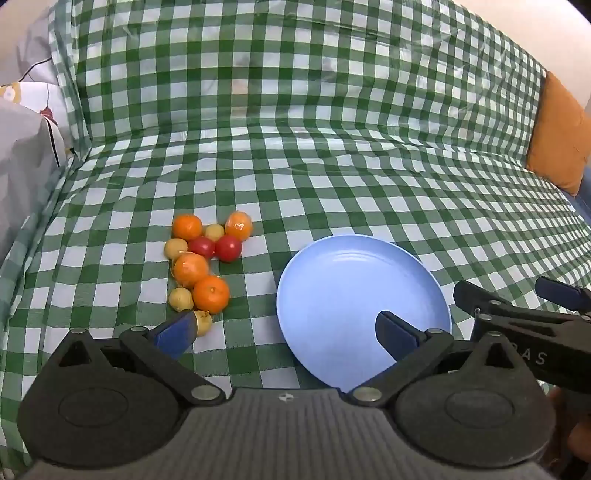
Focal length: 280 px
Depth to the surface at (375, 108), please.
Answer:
Maybe 56.9 cm.
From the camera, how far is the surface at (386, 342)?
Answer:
The surface at (386, 342) sits about 11.9 cm away.
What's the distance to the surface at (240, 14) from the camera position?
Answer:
Looks like 37.3 cm.
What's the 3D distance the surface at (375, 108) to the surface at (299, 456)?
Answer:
That's roughly 67.3 cm.
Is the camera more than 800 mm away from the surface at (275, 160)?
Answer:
No.
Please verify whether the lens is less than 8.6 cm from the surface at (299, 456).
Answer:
Yes.
